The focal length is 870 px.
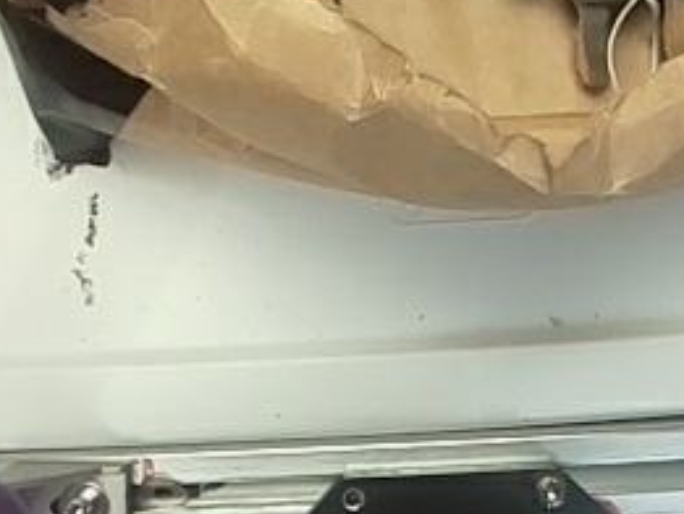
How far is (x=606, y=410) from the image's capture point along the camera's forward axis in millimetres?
273

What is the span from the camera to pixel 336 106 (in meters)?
0.162

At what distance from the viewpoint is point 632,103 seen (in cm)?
16.1

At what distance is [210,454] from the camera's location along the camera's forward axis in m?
0.277

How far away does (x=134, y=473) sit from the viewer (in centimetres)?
27.1

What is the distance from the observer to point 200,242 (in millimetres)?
278

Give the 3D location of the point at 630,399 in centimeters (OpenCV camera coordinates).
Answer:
(9.1, 4.5, 27.3)

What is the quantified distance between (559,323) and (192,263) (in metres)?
0.118

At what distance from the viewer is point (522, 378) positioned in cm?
27.4

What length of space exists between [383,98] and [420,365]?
5.35 inches

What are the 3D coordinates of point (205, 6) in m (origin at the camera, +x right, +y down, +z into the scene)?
(-0.026, -0.047, 0.161)

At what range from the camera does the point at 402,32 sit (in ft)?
0.900

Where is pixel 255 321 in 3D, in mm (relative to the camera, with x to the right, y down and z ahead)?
(-27, 20, 277)

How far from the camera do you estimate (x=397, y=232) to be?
0.907ft
